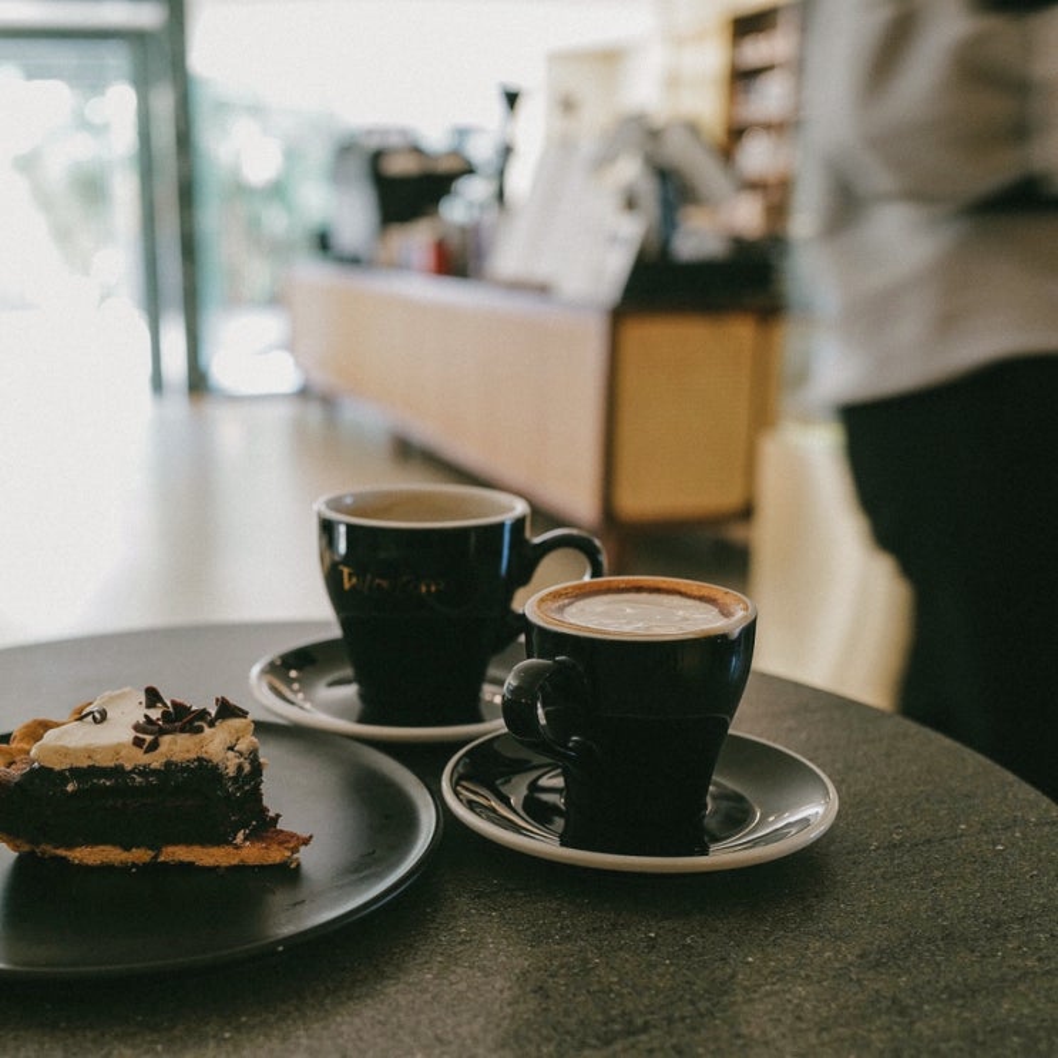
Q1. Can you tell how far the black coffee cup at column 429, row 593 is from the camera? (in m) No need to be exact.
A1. It's roughly 0.79 meters from the lens.

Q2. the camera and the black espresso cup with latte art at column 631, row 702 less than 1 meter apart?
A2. yep

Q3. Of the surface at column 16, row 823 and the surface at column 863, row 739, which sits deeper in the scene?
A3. The surface at column 863, row 739 sits farther back.

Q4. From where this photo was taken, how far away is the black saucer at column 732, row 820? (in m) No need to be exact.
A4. The black saucer at column 732, row 820 sits about 0.71 meters away.

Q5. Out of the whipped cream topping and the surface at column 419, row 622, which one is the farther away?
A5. It's the surface at column 419, row 622.

